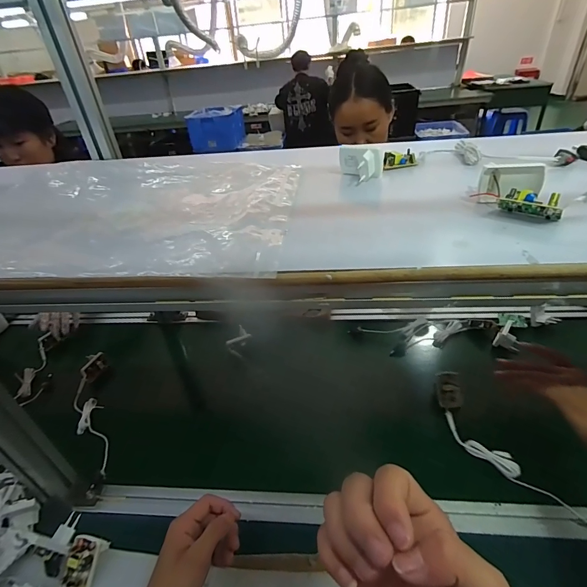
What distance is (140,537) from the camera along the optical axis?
0.52 m

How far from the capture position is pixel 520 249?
30.6 cm

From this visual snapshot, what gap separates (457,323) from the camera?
0.79 metres

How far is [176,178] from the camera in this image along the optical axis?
516mm

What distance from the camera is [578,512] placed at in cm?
49.0

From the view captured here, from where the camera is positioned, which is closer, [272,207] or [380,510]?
[380,510]

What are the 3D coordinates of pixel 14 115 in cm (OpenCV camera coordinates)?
(-83.2, -53.1, 105.2)

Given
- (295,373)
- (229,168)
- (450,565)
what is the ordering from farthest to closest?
(295,373), (229,168), (450,565)

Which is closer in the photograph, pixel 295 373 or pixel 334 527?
pixel 334 527

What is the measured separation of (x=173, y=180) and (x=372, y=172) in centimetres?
28.3

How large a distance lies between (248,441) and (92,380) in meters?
0.36

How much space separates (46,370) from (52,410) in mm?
151

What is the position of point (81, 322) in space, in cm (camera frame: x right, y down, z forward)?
(-53.5, 7.3, 88.9)

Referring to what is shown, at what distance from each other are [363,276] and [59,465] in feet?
1.80

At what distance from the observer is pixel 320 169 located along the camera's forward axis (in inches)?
20.32

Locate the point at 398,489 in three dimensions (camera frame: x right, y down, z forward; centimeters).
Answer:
(6.3, 11.8, 21.3)

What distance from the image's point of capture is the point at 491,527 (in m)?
0.48

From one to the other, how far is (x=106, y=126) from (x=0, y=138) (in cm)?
63.3

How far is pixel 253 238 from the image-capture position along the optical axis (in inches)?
13.50

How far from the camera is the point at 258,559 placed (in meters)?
0.46

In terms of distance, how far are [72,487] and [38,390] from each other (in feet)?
1.02

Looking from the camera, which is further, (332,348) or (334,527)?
(332,348)

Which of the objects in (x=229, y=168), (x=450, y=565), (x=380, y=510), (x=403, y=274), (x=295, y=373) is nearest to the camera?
(x=450, y=565)
